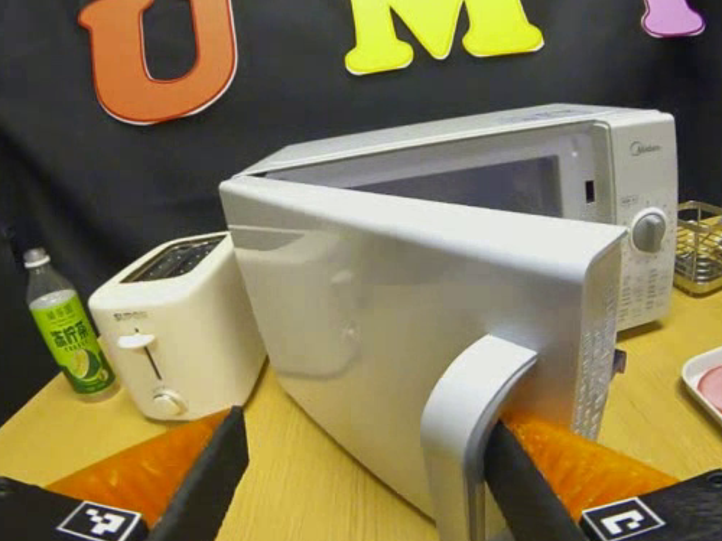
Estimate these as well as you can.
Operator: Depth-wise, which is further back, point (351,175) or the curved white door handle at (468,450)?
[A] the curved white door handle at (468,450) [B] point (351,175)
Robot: [B]
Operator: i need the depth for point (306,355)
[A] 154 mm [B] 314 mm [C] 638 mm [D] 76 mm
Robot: [B]
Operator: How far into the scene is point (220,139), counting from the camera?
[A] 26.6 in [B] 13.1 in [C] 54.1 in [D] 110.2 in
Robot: [A]
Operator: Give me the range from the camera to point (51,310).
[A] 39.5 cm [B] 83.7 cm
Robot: [A]
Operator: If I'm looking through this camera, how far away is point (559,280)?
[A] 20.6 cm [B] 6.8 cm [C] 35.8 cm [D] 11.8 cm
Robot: [D]
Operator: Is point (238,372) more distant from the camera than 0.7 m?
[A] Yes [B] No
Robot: [B]
